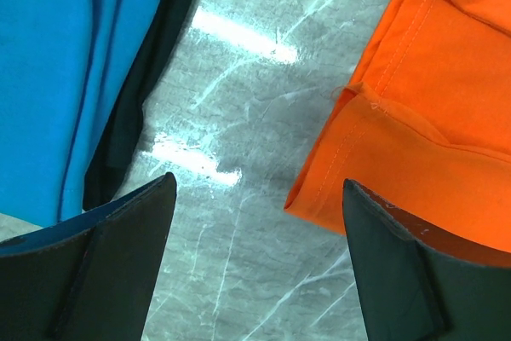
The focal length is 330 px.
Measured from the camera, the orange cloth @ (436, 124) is eight inches away.
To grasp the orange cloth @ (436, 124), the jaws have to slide right.
